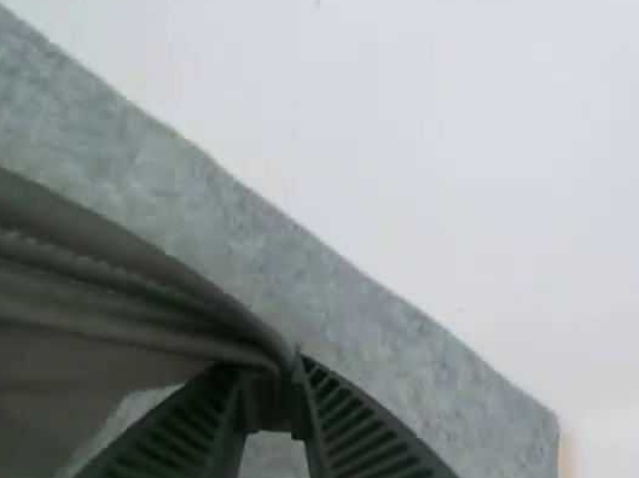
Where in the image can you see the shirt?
[34, 327]

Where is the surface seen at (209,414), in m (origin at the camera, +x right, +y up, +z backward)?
(-0.020, -0.033, -0.101)

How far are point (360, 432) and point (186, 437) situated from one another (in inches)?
1.20

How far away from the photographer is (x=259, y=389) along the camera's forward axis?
12.0cm

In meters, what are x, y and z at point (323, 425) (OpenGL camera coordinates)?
(0.001, -0.034, -0.100)

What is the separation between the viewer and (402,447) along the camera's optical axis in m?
0.093

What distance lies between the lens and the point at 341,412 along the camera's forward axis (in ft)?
0.339

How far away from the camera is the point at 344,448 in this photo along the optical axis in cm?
9.4

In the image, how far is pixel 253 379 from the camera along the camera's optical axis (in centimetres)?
11.8

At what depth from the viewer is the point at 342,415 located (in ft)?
0.335

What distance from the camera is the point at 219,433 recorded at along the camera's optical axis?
0.316ft

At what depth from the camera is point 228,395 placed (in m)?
0.108
